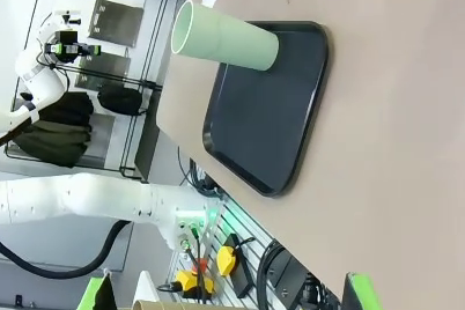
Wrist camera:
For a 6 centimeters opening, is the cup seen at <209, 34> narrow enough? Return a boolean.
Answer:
False
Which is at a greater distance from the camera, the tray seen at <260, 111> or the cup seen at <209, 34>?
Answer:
tray
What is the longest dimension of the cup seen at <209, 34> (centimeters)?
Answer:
17.0
